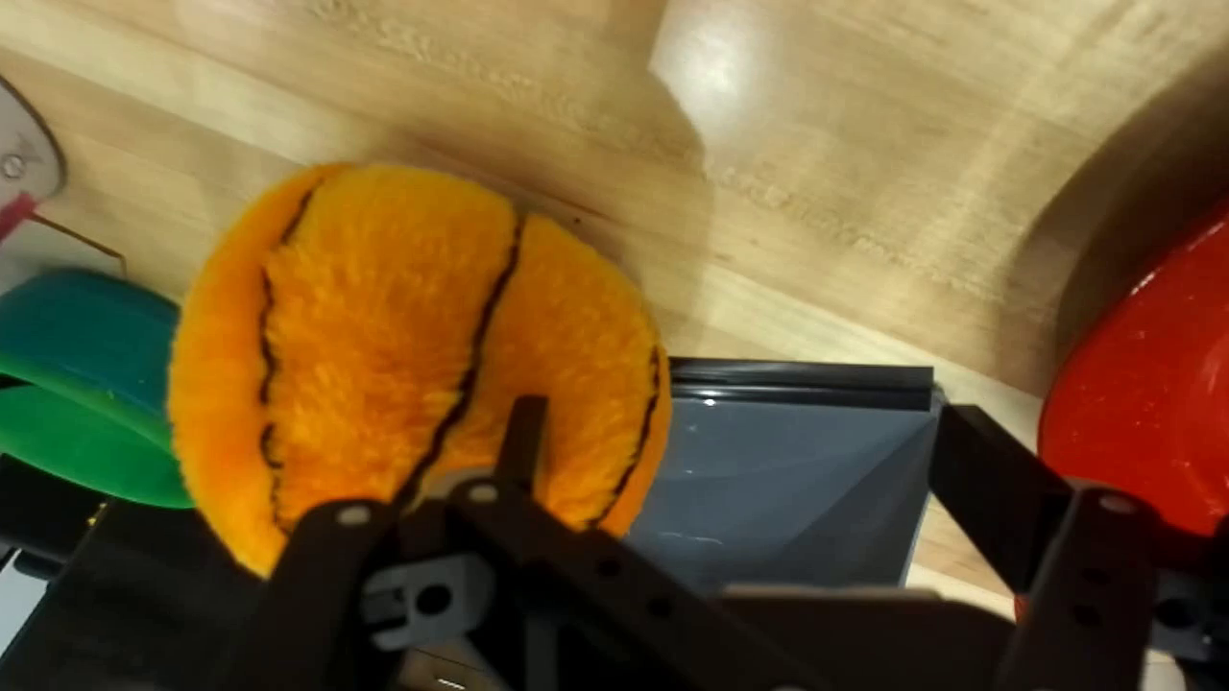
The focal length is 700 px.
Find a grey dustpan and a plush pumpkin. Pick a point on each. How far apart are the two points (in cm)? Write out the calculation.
Grey dustpan: pixel (772, 479), depth ≈ 29.1 cm
Plush pumpkin: pixel (394, 326), depth ≈ 15.1 cm
Difference in the image plane ≈ 12.7 cm
Depth difference = 29.1 − 15.1 = 14.0 cm
Total distance = √(difference in the image plane² + depth difference²) = √(12.7² + 14.0²) = 18.9 cm
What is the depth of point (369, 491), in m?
0.149
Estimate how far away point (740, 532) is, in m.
0.341
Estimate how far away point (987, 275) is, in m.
0.193
